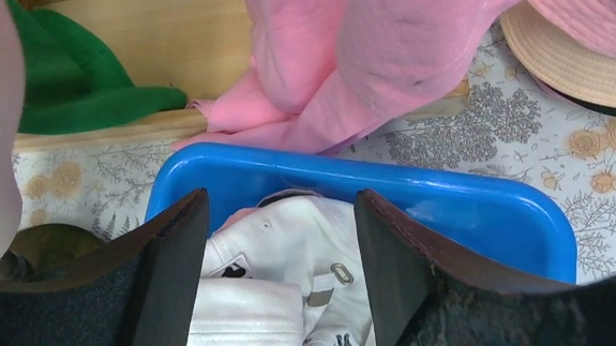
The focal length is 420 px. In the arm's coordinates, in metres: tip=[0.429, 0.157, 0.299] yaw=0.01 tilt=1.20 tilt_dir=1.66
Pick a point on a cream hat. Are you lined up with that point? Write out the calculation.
Cream hat: at (583, 73)
Going straight down, the gripper lands at: (333, 245)
Error right in the picture ≈ 0.210 m
Error up in the picture ≈ 0.139 m
Picture right, in the arm's axes = (cos(yaw), sin(yaw)) = (cos(0.01), sin(0.01)) = (1.000, 0.010)
Picture up, in the arm's axes = (-sin(yaw), cos(yaw)) = (-0.010, 1.000)
Move = error right · picture right + error up · picture up = 0.210 · (1.000, 0.010) + 0.139 · (-0.010, 1.000) = (0.209, 0.141) m
Goal = tip + move = (0.429, 0.157) + (0.209, 0.141) = (0.638, 0.298) m
Length of the move = √(0.209² + 0.141²) = 0.252 m
Lined up (within 0.02 m)? 0.252 ≥ 0.02, so no
